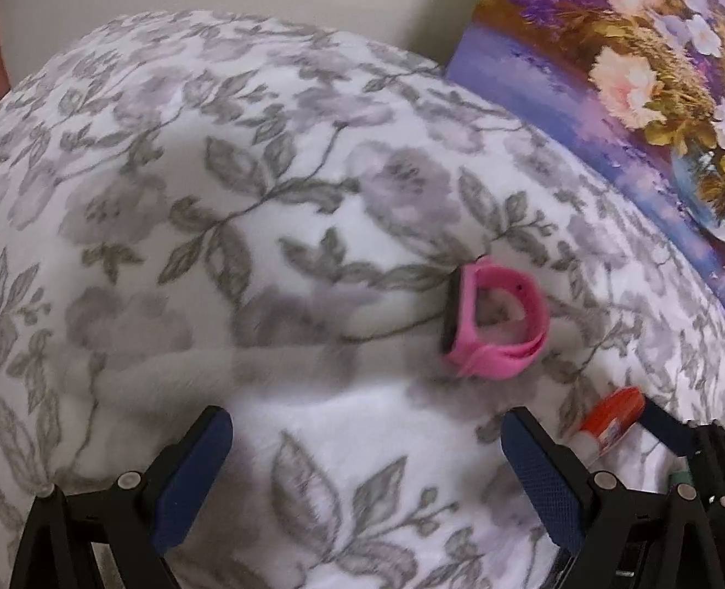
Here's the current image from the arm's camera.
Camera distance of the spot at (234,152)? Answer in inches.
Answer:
6.7
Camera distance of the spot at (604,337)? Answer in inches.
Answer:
6.4
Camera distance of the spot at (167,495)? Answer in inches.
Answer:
2.4
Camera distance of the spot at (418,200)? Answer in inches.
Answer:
7.1
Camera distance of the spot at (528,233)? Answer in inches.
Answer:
7.5
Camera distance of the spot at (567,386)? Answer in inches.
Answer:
6.0
